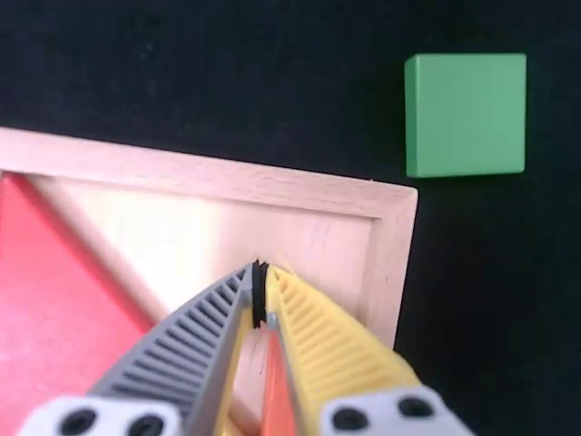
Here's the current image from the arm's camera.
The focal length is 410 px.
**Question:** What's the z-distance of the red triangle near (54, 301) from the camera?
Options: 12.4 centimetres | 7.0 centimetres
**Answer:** 12.4 centimetres

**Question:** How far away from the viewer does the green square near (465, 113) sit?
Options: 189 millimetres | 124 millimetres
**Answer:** 124 millimetres

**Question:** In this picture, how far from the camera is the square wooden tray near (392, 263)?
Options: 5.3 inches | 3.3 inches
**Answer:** 5.3 inches

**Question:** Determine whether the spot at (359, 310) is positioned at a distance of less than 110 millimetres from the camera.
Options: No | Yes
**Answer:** No

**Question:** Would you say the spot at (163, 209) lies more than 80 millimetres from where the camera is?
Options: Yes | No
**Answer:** Yes

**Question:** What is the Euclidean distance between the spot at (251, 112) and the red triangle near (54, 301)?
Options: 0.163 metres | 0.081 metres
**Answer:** 0.081 metres

